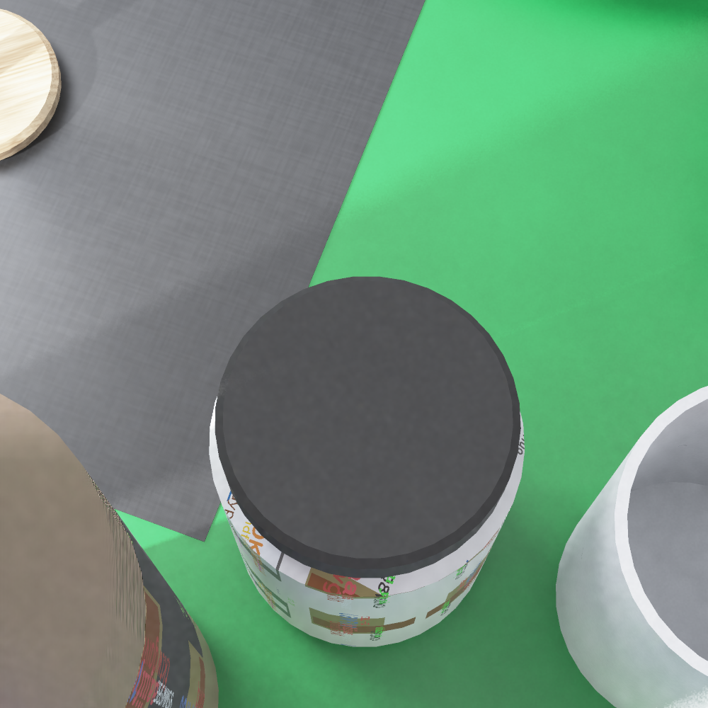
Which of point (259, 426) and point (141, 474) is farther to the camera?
point (141, 474)

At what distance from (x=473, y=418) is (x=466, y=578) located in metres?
0.060

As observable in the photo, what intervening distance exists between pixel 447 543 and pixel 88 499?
10.1cm

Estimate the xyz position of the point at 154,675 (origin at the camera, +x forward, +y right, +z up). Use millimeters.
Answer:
(271, -40, -64)

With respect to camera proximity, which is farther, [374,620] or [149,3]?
[149,3]

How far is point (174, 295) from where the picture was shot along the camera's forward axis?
0.439 m

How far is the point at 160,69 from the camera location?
1.532ft

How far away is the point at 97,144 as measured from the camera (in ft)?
1.500

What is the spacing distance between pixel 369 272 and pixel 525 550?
0.103 m

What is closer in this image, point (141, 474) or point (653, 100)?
point (141, 474)

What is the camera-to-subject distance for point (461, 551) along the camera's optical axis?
0.315 meters

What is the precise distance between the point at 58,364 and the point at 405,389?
16.1 centimetres

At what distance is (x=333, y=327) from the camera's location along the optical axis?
0.315 m

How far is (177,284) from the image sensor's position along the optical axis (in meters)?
0.440

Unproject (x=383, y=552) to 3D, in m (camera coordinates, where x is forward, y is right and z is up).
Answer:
(0.297, 0.006, -0.044)

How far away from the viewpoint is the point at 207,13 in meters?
0.475

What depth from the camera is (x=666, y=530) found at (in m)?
0.409
